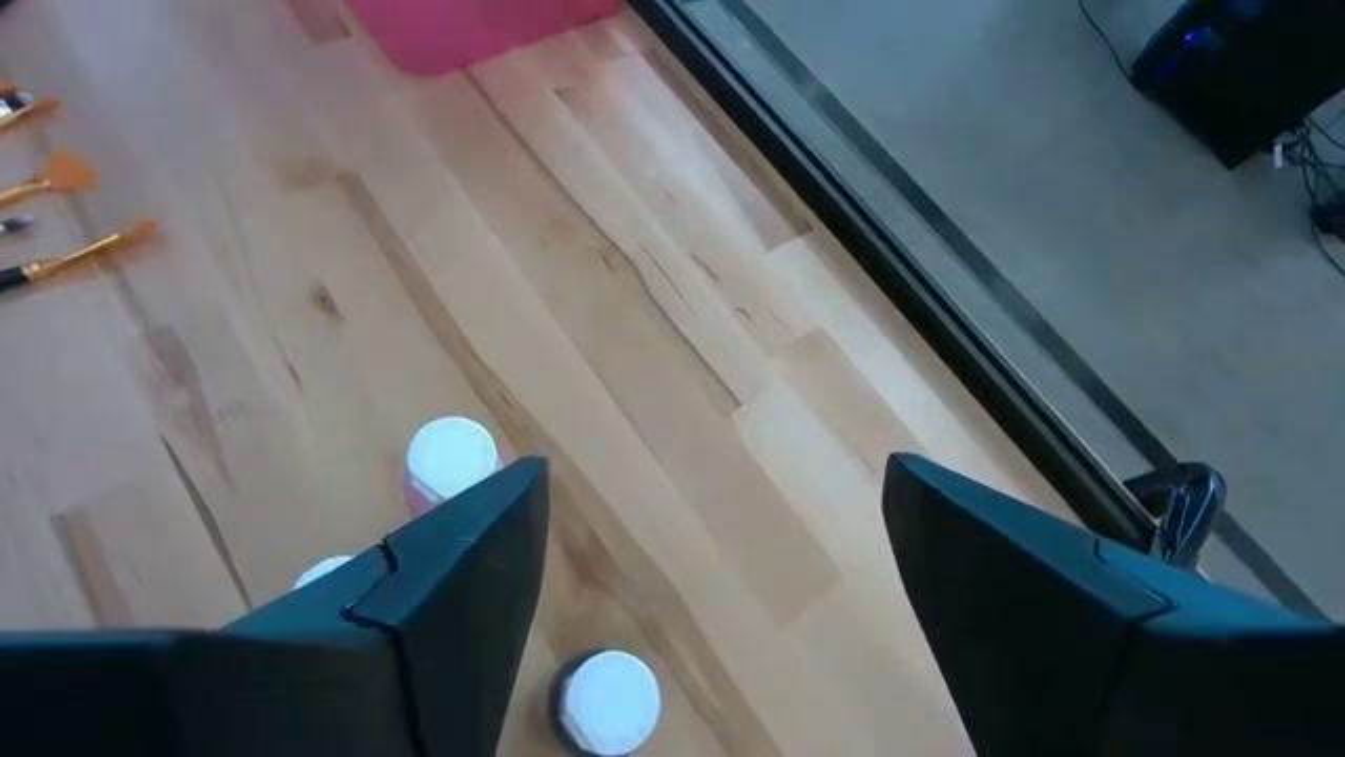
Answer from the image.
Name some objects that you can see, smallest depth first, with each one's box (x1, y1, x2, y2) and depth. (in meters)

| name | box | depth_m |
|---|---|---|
| white-capped paint bottle | [549, 650, 662, 757] | 0.190 |
| pink plastic container | [404, 416, 502, 517] | 0.209 |
| paint brush | [0, 151, 99, 208] | 0.325 |
| black computer tower | [1131, 0, 1345, 168] | 1.969 |

